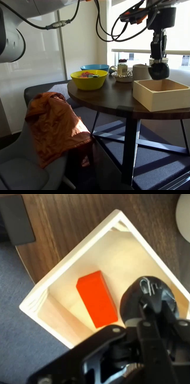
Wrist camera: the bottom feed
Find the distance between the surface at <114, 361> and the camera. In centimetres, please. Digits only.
12.2
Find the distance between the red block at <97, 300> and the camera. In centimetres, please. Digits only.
24.9
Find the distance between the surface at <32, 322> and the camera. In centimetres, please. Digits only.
91.4
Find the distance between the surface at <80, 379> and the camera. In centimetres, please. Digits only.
8.8
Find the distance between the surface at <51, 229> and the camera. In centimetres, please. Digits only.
24.5
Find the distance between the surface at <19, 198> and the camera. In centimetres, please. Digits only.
23.3
